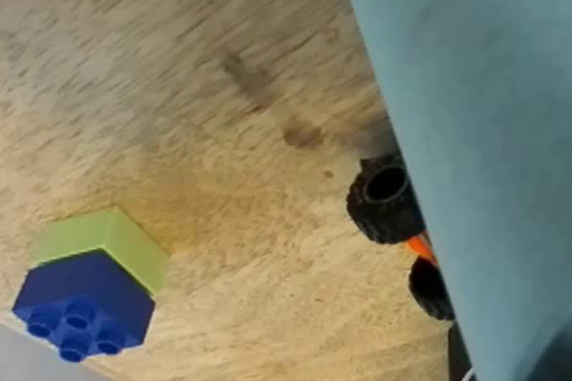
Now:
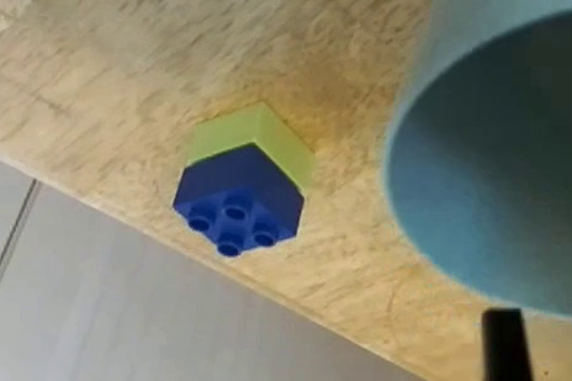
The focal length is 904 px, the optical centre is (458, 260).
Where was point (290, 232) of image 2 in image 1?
[136, 339]
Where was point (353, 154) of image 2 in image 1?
[211, 258]
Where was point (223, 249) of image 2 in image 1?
[66, 355]
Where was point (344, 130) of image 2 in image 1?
[201, 235]
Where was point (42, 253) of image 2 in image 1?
out of view
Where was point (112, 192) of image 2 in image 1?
out of view
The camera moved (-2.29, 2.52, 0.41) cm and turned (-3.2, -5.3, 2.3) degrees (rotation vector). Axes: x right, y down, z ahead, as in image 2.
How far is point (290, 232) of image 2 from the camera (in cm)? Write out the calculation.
Same point in image 1: (136, 339)
Lens distortion: small
With the camera's turn undone = (136, 339) rotated by (3.2, 5.3, -2.3) degrees = (231, 298)
Parallax in y = 298 − 232 = 66 px
Pixels from centre = 298 − 260 = 38 px
Depth = (focal length × move down − pixels from centre × move ahead) / parallax = (904 × 2.52 − 38 × 0.41) / 66 = (2278.08 − 15.58) / 66 = 2262.5 / 66 = 34.3 cm
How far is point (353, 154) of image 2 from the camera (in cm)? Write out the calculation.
Same point in image 1: (211, 258)
Lens distortion: small
With the camera's turn undone = (211, 258) rotated by (3.2, 5.3, -2.3) degrees = (298, 216)
Parallax in y = 216 − 154 = 62 px
Pixels from centre = 216 − 260 = -44 px
Depth = (focal length × move down − pixels from centre × move ahead) / parallax = (904 × 2.52 − (-44) × 0.41) / 62 = (2278.08 − (-18.04)) / 62 = 2296.12 / 62 = 37.0 cm
